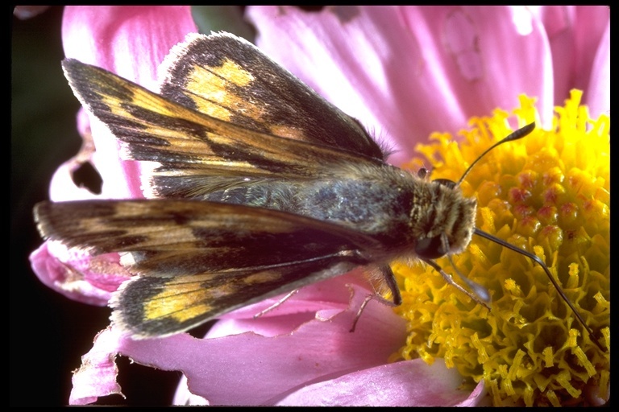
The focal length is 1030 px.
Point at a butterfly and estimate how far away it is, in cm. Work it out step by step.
Location: (248, 190)
Edges: (43, 202), (542, 262)
Size in the image = √((542 - 43)² + (262 - 202)²) = 503 px
Real size ≈ 1.8 cm
Distance from the camera = focal length × real size / size in the image = 1030 × 1.8 / 503 = 3.7 cm
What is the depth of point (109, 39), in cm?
4.3
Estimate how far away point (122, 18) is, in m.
0.044
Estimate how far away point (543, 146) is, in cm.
4.5
